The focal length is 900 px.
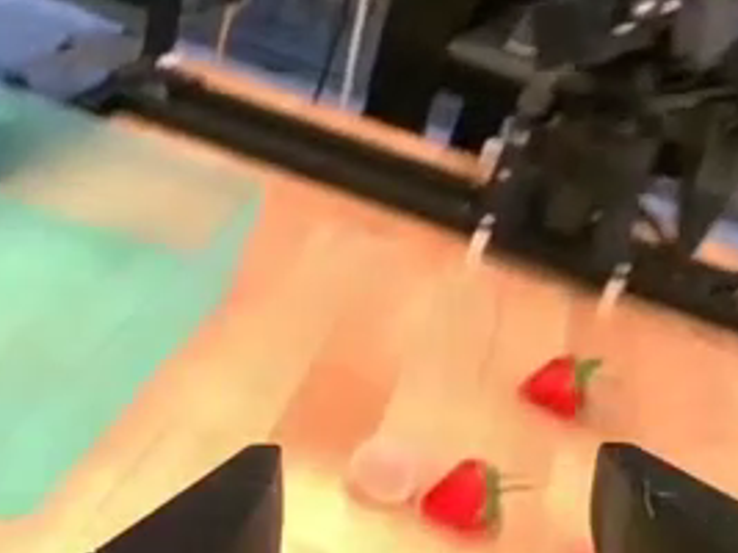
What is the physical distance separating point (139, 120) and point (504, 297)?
1.045ft

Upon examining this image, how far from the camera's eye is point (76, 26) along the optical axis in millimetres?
3457

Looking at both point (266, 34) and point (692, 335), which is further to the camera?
point (266, 34)

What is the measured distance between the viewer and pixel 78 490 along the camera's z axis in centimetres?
37.1

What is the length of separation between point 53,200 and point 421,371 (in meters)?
0.249

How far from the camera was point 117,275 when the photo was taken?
0.519 m

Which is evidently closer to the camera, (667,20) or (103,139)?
(667,20)

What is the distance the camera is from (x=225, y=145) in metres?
0.712

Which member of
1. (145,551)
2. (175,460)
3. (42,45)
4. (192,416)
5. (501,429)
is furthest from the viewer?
(42,45)

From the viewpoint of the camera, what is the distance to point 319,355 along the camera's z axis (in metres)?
0.505

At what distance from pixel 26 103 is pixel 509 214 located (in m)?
0.352

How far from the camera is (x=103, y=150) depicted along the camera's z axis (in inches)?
21.12

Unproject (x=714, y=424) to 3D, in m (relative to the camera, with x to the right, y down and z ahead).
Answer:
(0.216, 0.093, 0.555)

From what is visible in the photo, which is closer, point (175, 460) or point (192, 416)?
point (175, 460)

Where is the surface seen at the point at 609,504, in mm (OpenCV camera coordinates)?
(26, 25, 97)

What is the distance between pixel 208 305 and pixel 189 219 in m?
0.062

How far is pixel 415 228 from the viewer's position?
680 mm

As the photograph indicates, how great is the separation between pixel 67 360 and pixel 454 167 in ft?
1.436

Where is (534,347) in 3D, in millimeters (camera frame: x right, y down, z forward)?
(106, 46, 576)

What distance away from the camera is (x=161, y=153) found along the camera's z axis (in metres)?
0.531

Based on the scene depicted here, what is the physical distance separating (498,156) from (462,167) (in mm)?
67

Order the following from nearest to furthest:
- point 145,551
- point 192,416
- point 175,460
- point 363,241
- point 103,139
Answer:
point 145,551 < point 175,460 < point 192,416 < point 103,139 < point 363,241

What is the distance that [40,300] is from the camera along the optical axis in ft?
1.565
